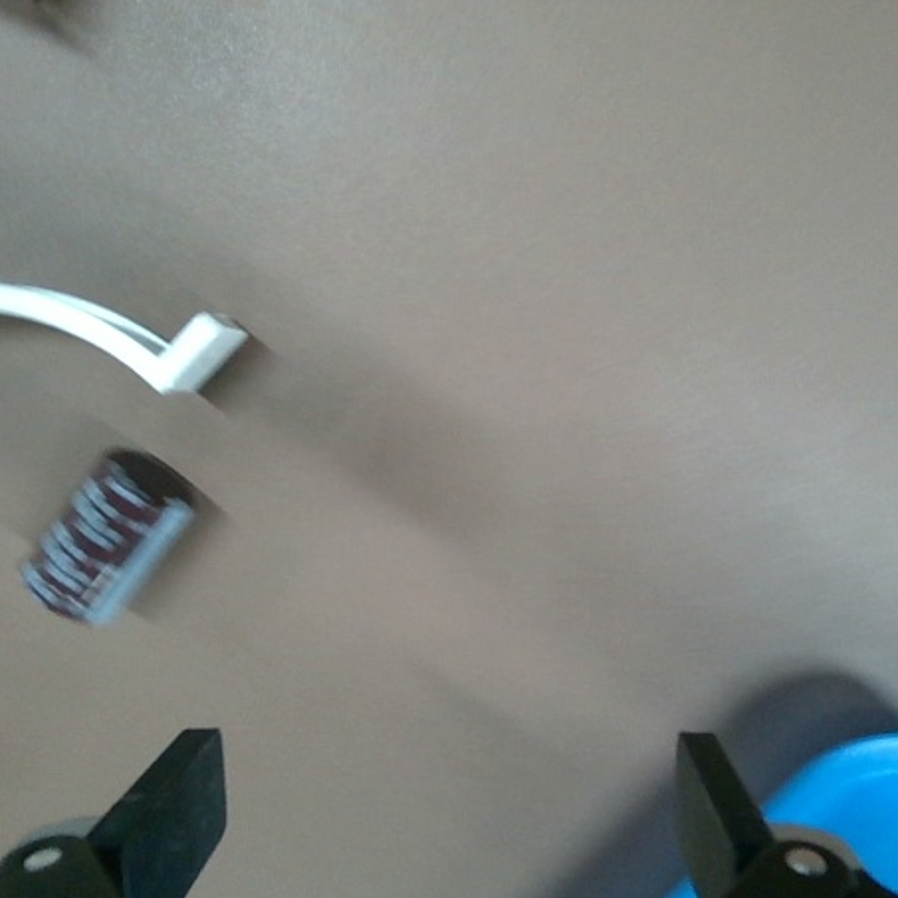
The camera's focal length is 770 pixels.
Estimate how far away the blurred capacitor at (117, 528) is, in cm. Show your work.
Real span ~ 5.2 cm
Opposite edges: (56, 612), (164, 465)
Span in the image = sqrt((164 - 56)**2 + (612 - 465)**2) = 182 px
Depth = focal length * real span / span in the image = 770 * 5.2 / 182 = 22.0 cm
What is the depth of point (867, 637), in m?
0.26
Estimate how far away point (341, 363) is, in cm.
23.5
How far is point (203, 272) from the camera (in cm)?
22.8
